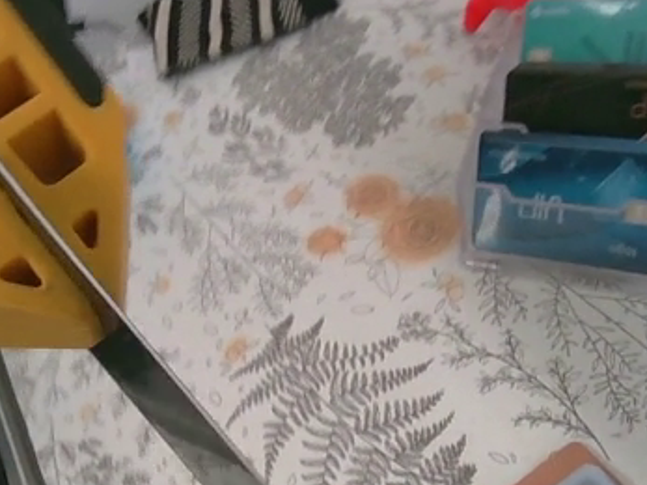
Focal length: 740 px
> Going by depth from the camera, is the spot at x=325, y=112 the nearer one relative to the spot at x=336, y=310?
No
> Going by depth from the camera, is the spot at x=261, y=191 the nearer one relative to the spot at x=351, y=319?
No
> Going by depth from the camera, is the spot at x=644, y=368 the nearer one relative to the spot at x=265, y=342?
Yes
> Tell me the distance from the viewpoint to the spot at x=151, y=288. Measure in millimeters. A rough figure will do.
459 millimetres
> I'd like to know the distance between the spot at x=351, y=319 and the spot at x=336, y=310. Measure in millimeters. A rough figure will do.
11 millimetres
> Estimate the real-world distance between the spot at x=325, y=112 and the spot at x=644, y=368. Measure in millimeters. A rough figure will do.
265 millimetres
